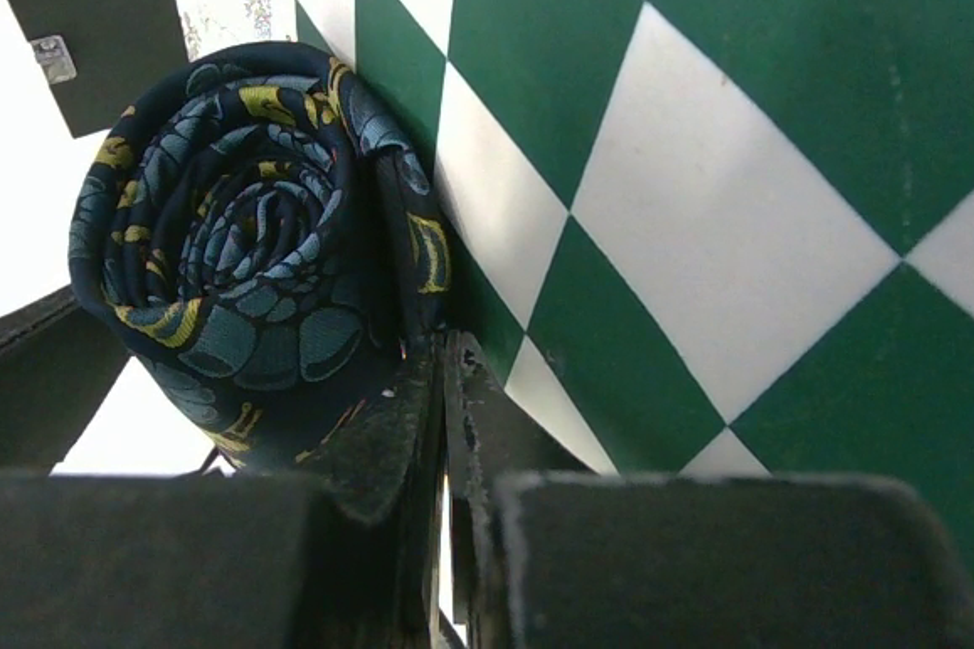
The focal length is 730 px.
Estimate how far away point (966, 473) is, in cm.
6.4
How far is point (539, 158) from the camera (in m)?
0.111
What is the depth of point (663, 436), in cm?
10.7
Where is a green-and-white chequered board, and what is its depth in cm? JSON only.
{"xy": [762, 64], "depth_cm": 6.8}
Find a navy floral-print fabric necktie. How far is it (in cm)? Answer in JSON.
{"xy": [258, 249], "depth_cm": 16.3}
